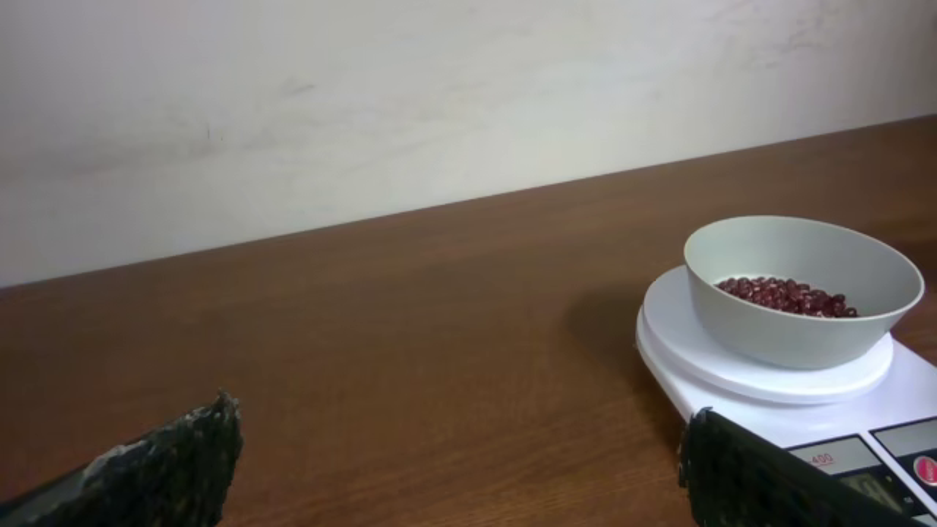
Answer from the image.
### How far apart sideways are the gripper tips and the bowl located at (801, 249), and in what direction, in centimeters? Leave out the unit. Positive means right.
23.0

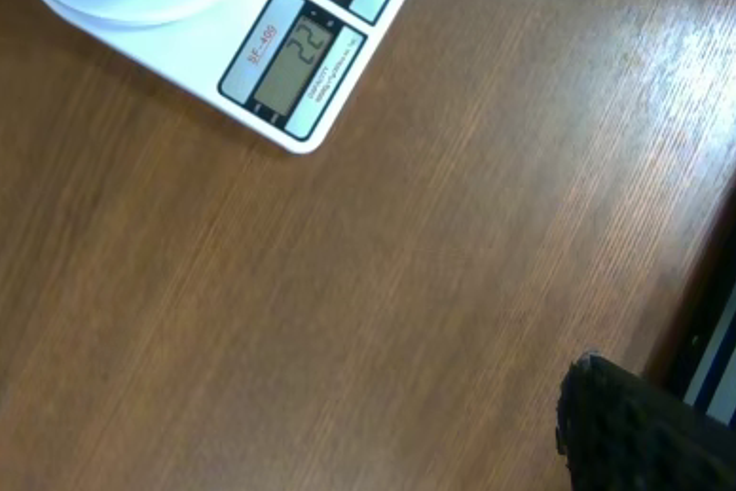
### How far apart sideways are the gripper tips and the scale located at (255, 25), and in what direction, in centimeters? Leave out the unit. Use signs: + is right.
-1.5

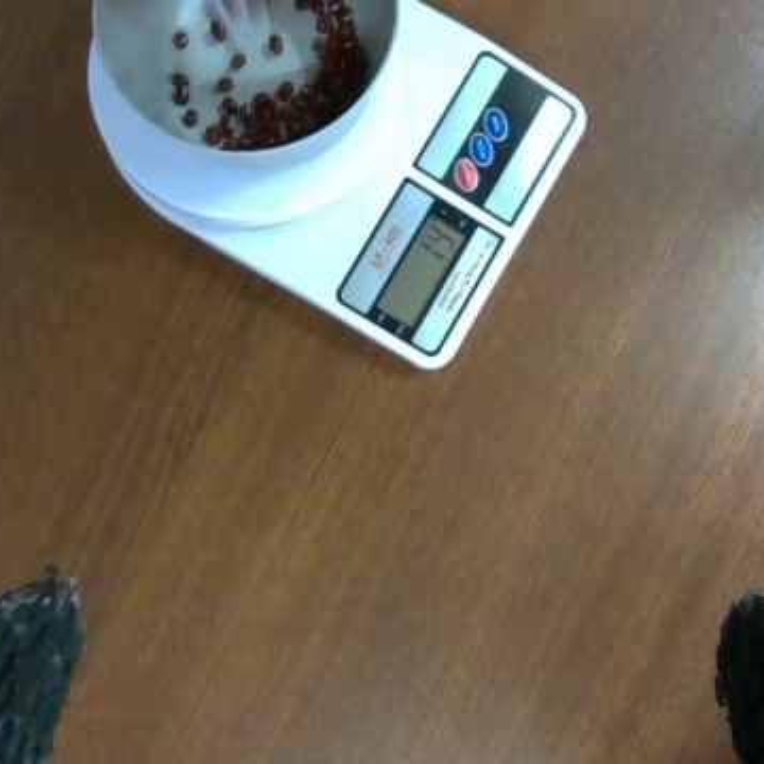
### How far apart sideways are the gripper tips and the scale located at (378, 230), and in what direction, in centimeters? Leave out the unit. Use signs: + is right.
-1.5

